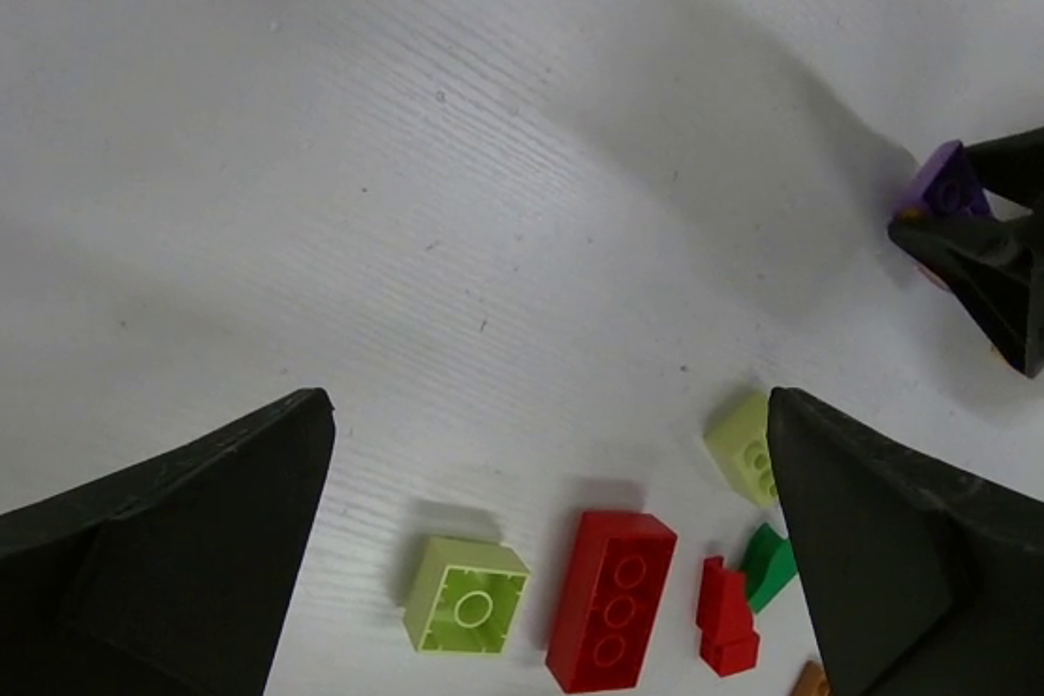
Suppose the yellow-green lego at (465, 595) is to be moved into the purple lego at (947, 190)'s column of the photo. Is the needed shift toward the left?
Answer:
No
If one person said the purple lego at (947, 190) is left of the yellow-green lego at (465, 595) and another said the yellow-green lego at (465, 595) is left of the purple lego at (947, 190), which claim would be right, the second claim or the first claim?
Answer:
The second claim
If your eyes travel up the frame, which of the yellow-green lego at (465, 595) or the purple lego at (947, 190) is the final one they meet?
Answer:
The purple lego
